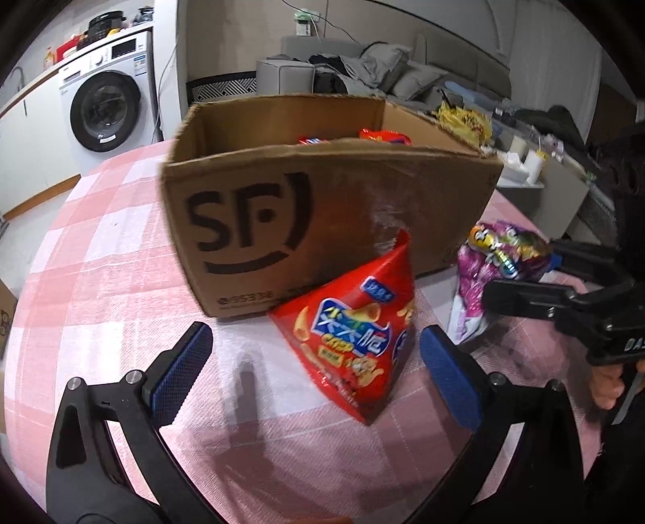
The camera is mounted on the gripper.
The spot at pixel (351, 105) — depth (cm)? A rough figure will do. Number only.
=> 23
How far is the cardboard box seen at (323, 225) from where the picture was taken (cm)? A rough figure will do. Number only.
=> 12
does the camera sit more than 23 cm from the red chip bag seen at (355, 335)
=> No.
